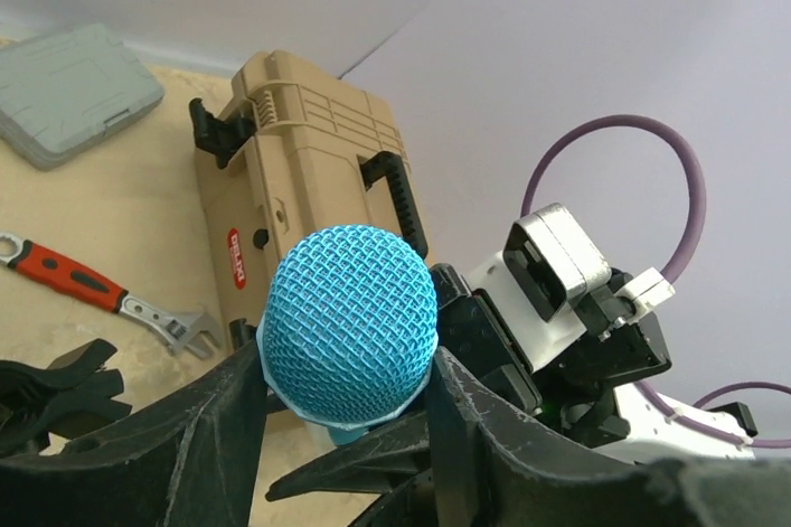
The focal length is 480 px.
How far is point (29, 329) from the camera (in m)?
0.457
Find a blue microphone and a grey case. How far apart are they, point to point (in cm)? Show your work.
Blue microphone: at (345, 338), depth ~ 10.9 cm
Grey case: at (62, 88), depth ~ 52.4 cm
Offset across the image ~ 40.1 cm
Depth offset = 52.4 - 10.9 = 41.5 cm
Total distance = sqrt(offset across the image**2 + depth offset**2) = sqrt(40.1**2 + 41.5**2) = 57.7 cm
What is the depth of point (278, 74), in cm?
54.4
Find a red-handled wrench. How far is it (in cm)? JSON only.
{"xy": [33, 260], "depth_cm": 46.8}
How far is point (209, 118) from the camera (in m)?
0.538
